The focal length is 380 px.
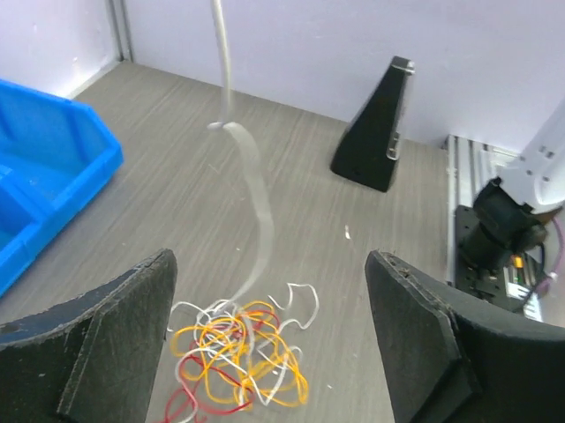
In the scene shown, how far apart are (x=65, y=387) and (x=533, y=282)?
630 millimetres

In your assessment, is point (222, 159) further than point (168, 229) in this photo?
Yes

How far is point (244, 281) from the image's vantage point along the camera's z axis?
0.497 metres

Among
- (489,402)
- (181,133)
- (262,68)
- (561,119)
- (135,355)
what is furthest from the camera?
(262,68)

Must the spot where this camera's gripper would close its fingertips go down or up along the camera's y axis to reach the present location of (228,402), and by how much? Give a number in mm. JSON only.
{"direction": "down", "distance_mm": 182}

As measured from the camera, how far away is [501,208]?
18.19 inches

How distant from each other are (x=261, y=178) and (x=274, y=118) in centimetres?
17.8

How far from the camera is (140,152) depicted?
25.06 inches

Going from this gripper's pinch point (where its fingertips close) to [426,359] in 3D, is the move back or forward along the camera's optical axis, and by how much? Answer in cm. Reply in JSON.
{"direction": "back", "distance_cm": 5.8}

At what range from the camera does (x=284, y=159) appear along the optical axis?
26.36 inches

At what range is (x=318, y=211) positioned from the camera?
59.6 centimetres

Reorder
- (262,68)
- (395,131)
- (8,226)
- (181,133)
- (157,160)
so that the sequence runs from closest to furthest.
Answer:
(8,226), (395,131), (157,160), (181,133), (262,68)

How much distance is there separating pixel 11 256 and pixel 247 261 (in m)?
0.274

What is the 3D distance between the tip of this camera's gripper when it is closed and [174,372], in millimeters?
326

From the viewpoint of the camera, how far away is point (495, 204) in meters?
0.470

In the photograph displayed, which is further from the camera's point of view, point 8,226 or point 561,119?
point 8,226

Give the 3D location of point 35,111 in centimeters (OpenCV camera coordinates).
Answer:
(-35.5, -14.4, 54.6)

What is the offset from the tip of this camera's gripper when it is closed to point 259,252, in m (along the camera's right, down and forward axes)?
(-0.029, 0.038, 0.380)

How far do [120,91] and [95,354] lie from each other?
77.0cm

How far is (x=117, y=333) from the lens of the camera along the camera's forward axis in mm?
92

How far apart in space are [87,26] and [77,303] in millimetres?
828

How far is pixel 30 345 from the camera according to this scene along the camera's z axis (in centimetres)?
6.1

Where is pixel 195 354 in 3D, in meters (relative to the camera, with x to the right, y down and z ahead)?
(-0.098, 0.161, 0.428)

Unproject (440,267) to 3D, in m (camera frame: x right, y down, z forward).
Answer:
(0.230, 0.081, 0.552)

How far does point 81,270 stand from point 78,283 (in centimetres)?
1.9

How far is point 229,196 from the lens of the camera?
1.948 ft

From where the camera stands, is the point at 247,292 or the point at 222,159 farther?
the point at 222,159
